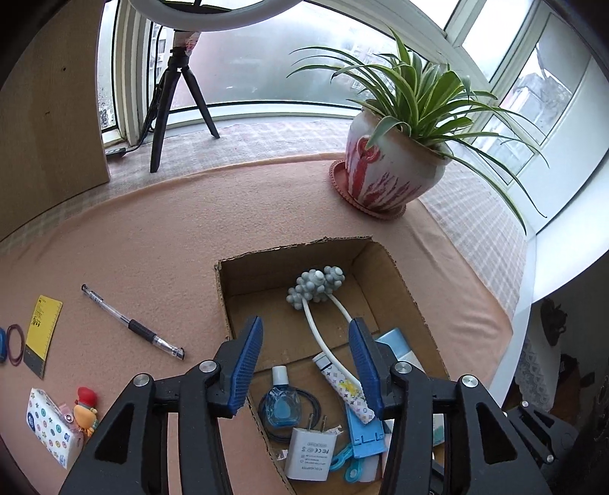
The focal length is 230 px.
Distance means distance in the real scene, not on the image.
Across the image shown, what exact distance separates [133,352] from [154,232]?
141 millimetres

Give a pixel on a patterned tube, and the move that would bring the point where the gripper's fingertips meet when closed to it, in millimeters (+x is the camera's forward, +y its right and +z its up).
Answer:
[342, 384], offset (62, 34, -80)

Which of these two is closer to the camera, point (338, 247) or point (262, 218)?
point (338, 247)

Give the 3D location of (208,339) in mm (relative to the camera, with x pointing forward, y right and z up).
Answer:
(199, -92, -75)

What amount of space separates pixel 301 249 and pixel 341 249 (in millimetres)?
48

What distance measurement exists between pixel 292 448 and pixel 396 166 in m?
0.322

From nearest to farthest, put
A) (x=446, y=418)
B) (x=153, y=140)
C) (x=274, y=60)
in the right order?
(x=446, y=418)
(x=153, y=140)
(x=274, y=60)

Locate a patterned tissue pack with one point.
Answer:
(49, 426)

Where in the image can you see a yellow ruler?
(41, 335)

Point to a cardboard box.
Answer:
(404,281)

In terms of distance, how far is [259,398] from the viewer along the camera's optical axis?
0.582ft

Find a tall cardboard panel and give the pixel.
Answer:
[49, 106]

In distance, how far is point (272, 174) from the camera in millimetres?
349

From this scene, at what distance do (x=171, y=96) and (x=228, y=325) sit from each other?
323mm

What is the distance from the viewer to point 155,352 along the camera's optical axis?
0.571 feet

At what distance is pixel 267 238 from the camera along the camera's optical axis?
28.1 centimetres

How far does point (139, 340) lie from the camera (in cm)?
17.4

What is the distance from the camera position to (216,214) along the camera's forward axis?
0.911 feet

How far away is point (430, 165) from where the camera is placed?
25.9cm

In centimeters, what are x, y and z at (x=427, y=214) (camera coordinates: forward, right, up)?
(42.5, 24.6, 9.1)

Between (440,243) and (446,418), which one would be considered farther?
(440,243)

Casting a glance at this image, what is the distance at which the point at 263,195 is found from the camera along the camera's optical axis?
0.319 metres

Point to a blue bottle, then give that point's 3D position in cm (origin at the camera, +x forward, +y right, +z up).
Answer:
[282,403], at (17.0, -2.0, -12.1)
